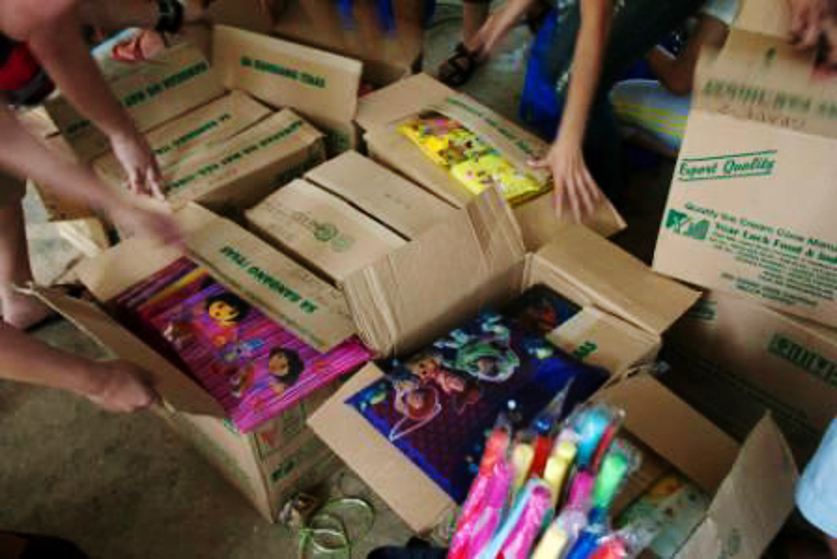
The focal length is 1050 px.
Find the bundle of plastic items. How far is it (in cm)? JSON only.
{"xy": [230, 344], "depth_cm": 157.9}
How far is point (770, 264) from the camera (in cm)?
155.2
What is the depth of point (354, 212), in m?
1.743
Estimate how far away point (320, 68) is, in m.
1.939
